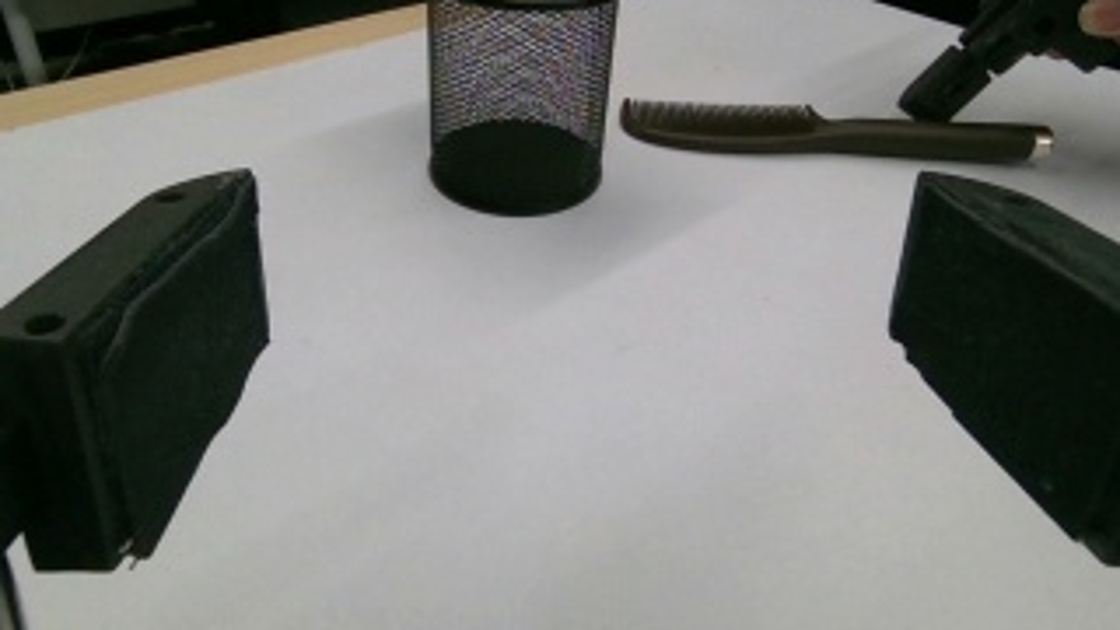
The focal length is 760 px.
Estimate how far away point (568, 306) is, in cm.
29.0
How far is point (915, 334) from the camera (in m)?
0.101
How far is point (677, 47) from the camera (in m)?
0.518
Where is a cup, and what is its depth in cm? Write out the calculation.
Position in the image: (512, 103)
Opposite edges: (432, 77), (607, 77)
Size in the image = 607 - 432 = 175 px
Actual size: about 7.4 cm
Depth = focal length * actual size / size in the image = 760 * 7.4 / 175 = 32.1 cm
